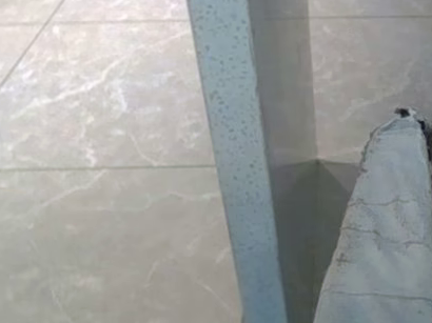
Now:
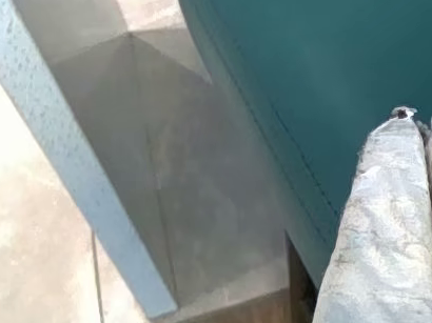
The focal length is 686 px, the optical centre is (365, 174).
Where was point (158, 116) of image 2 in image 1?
[328, 249]
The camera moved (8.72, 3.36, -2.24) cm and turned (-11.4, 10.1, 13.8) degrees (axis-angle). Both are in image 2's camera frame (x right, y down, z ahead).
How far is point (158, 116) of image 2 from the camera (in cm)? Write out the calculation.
Same point in image 1: (328, 249)
Lens distortion: small
Without the rotation = (328, 249) rotated by (11.4, -10.1, -13.8) degrees = (208, 135)
Disparity in x = 208 - 158 = 50 px
Pixels from centre = 208 - 365 = -157 px
Depth = (focal length * move right - pixels from centre * move ahead) / disparity = (686 * 8.72 - (-157) * (-2.24)) / 50 = (5981.92 - 351.68) / 50 = 5630.24 / 50 = 112.6 cm
